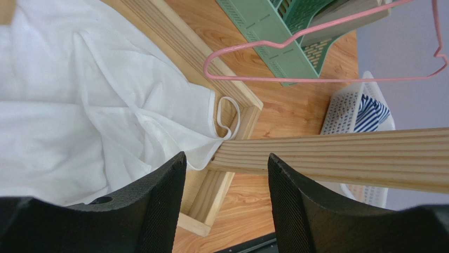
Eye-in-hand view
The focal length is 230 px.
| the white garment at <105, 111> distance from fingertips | 18.2cm |
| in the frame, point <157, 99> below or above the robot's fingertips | above |
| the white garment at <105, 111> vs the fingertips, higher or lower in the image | higher |
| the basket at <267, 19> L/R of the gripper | right |
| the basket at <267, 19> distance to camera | 40.5cm |
